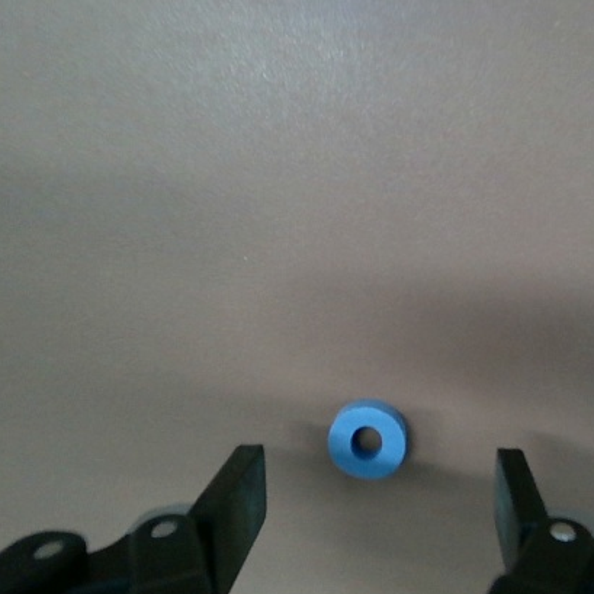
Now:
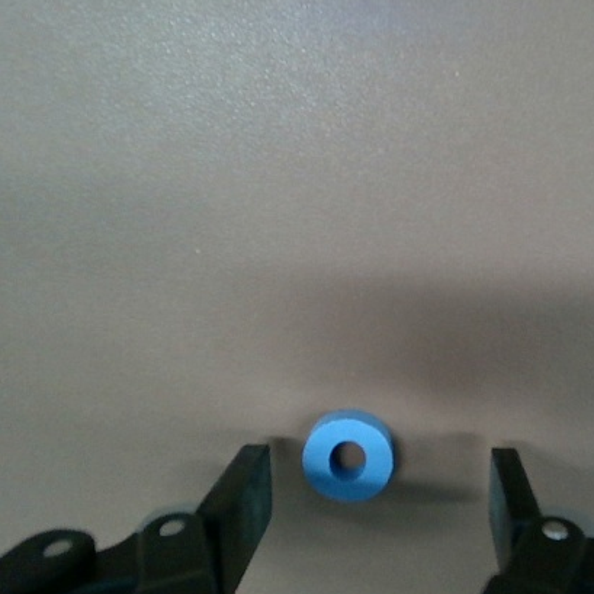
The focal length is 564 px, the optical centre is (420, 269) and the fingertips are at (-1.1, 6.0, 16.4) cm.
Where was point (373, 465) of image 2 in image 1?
[388, 447]
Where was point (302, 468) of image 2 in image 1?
[327, 448]
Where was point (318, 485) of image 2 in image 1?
[341, 464]
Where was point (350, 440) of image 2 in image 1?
[369, 426]
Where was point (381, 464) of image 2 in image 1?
[395, 447]
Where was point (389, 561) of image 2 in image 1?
[402, 531]
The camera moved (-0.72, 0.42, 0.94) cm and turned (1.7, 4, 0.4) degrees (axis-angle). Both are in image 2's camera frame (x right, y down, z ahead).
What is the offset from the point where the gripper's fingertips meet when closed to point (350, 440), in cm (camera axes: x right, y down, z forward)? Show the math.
Match in image 1: (369, 426)
Lens distortion: small
Corrected for the turn = (369, 426) rotated by (-1.7, -4, -0.4) degrees = (330, 446)
Disparity in x = 330 - 350 = -20 px
Pixels from centre = 330 - 420 = -90 px
Depth = (focal length × move right - pixels from centre × move ahead) / disparity = (564 × (-0.72) - (-90) × 0.94) / (-20) = (-406.08 - (-84.6)) / (-20) = -321.48 / (-20) = 16.1 cm
Right of the camera = (x - centre x) × depth / focal length = (350 - 420) × 16.1 / 564 = -2.0 cm
Down from the camera = (y - centre y) × depth / focal length = (440 - 269) × 16.1 / 564 = 4.9 cm
Offset = (right, down, depth) - fingertips = (-2.0, 4.9, 16.1) - (-1.1, 6.0, 16.4) = (-0.9, -1.1, -0.3) cm
Would the fingertips close on that exact spot? maybe
